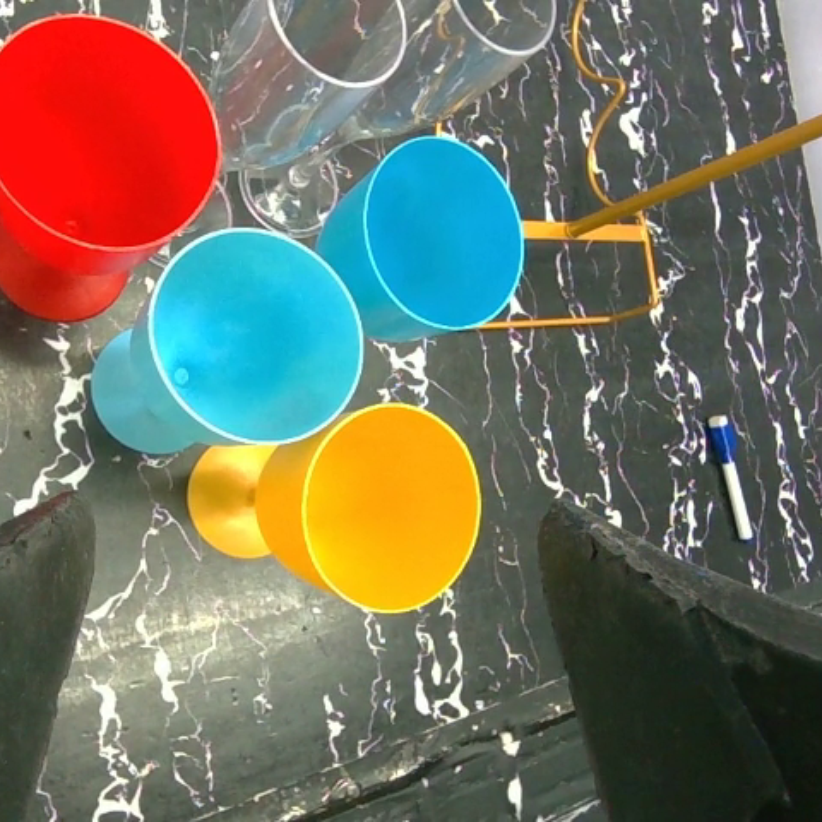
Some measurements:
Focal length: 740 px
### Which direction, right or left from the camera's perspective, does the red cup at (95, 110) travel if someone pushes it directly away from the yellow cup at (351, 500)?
Left

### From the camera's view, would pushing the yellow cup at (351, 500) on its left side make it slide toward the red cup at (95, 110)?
No

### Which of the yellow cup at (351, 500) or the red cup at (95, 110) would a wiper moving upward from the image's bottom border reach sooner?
The yellow cup

